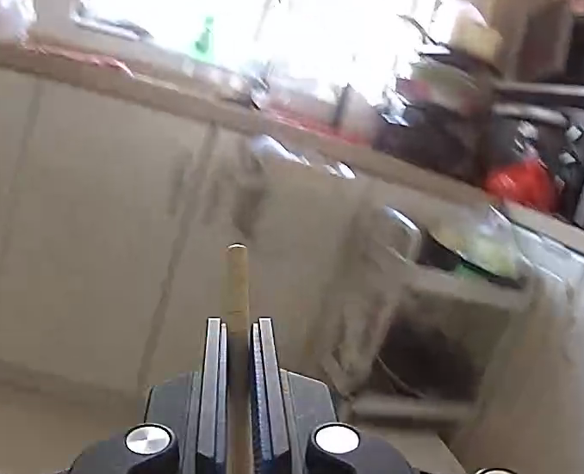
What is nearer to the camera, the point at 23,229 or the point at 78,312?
the point at 23,229

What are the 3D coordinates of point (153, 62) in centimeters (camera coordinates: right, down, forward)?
(-41.2, -52.8, 150.4)

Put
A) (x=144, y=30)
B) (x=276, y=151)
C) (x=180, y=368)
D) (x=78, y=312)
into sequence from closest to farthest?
(x=276, y=151) < (x=78, y=312) < (x=180, y=368) < (x=144, y=30)

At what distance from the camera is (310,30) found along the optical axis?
1.641 meters

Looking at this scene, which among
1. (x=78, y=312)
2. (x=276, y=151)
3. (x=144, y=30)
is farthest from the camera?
(x=144, y=30)

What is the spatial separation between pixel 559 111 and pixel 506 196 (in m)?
0.330

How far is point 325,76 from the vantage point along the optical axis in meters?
1.681

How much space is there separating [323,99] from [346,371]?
92.6cm

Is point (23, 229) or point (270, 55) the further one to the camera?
point (270, 55)

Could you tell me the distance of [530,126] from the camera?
4.805 ft

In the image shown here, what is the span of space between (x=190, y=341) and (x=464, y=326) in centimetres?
68.4

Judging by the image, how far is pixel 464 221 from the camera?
44.16 inches

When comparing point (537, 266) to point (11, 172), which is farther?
point (537, 266)

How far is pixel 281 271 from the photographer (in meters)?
1.184

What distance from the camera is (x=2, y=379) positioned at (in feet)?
3.675

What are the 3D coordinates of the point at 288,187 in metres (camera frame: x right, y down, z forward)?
(-0.005, -0.094, 1.000)

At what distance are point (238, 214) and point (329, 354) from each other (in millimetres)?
404

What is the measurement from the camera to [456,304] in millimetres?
1287

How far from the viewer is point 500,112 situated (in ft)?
5.223

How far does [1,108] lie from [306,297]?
79.0 cm

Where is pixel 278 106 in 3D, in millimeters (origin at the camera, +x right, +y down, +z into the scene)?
(-37, -401, 1597)

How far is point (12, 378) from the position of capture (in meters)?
1.122

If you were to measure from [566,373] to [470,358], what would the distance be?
1.008 ft
